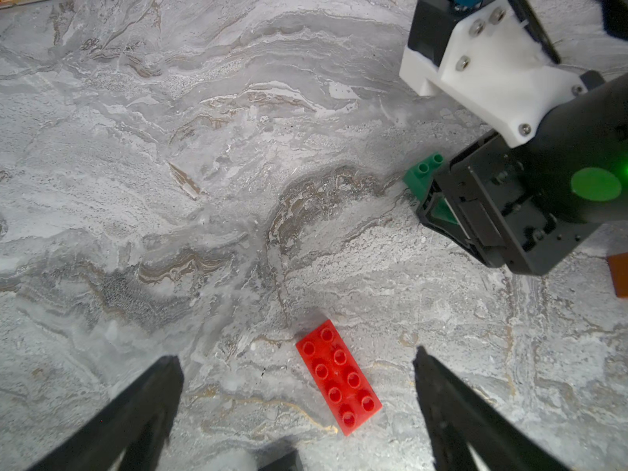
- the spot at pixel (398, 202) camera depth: 25 cm
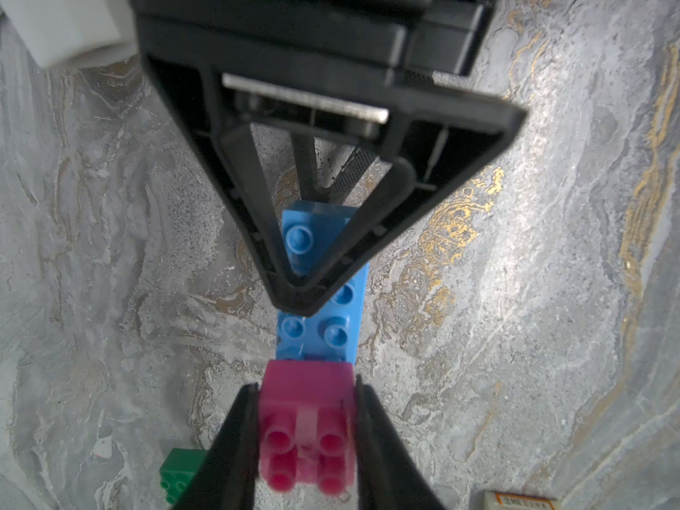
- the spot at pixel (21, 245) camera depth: 20 cm
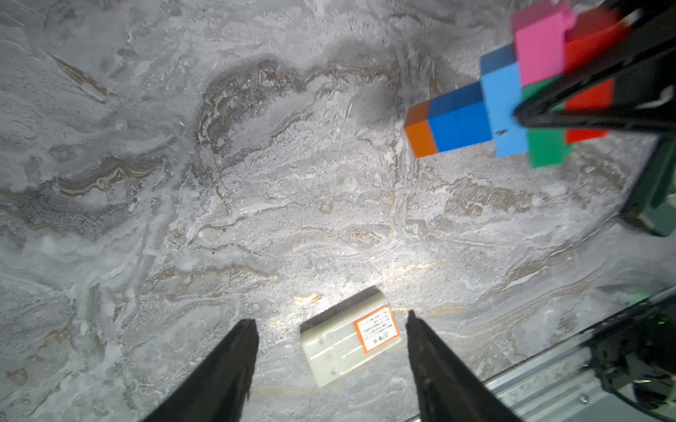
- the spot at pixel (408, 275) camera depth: 27 cm
